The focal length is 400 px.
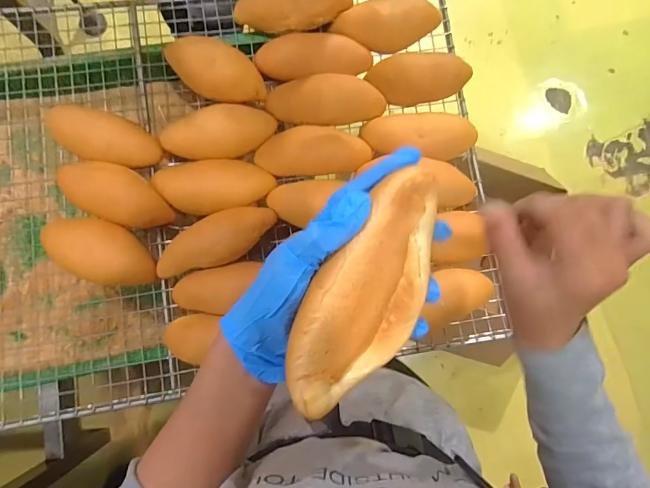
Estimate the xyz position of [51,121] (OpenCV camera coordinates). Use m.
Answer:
(-0.345, -0.155, 0.528)

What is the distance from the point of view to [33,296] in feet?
1.938

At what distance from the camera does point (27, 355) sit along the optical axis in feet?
1.822

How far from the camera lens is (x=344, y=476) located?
0.855 feet

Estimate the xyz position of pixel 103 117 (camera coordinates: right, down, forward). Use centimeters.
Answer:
(-27.0, -15.5, 50.6)

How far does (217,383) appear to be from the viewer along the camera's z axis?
270 millimetres

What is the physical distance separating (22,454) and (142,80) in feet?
4.535

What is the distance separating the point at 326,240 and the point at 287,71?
0.403 meters

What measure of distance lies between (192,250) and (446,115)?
363 mm

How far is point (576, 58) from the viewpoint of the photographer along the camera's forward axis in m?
1.592

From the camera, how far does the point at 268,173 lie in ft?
1.774

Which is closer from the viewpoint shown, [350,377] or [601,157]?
[350,377]

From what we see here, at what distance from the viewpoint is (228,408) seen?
0.271 m

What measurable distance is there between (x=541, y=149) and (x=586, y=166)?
18.9 centimetres

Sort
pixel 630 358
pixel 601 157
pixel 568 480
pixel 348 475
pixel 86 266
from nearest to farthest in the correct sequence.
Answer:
pixel 348 475
pixel 568 480
pixel 86 266
pixel 601 157
pixel 630 358

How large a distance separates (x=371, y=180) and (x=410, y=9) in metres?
0.399

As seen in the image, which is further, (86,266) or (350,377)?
(86,266)

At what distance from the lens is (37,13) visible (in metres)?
0.554

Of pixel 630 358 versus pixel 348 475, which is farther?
pixel 630 358

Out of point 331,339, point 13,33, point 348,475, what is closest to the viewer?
point 331,339

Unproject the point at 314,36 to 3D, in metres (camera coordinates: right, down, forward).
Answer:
(-0.012, -0.272, 0.529)

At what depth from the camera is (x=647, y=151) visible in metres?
1.502

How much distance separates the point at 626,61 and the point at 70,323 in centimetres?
201.3
